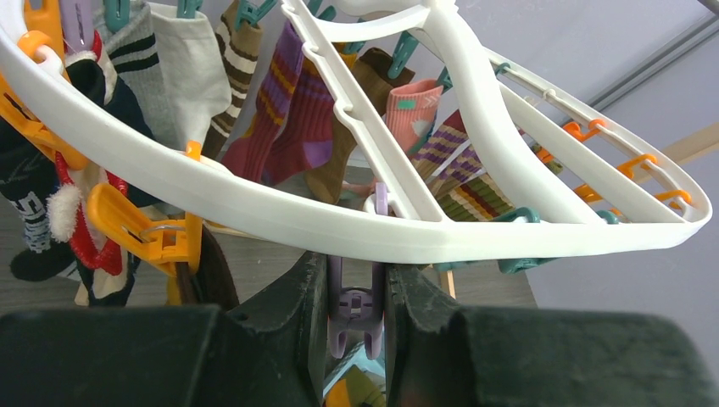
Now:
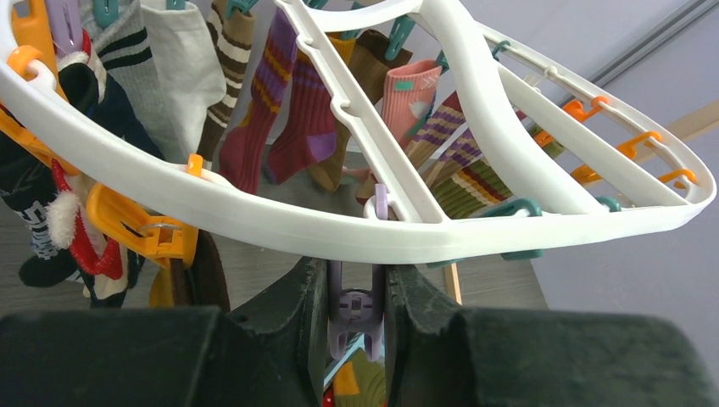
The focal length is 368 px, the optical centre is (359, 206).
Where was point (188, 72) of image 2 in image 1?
[194, 80]
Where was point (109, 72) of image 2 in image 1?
[119, 75]
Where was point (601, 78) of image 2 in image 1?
[596, 104]
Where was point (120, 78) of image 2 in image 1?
[127, 82]
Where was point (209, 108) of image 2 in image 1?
[213, 117]
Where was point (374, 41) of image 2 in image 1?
[377, 60]
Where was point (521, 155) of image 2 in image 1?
[525, 164]
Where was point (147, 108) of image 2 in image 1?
[152, 114]
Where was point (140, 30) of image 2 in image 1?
[149, 36]
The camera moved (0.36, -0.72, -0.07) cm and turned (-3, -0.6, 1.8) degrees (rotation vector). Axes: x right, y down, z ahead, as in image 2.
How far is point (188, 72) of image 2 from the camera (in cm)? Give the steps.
Same point in image 1: (194, 80)
Lens distortion: small
Corrected for the turn = (194, 80) rotated by (3, 0.6, -1.8) degrees = (191, 64)
Shift in y = 64 - 72 = -8 px, too small to triangulate
Depth ~ 36.5 cm
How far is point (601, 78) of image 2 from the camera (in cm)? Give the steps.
Same point in image 1: (596, 104)
Lens distortion: small
Corrected for the turn = (596, 104) rotated by (3, 0.6, -1.8) degrees = (602, 74)
Shift in y = 74 - 78 = -4 px, too small to triangulate
Depth ~ 74.9 cm
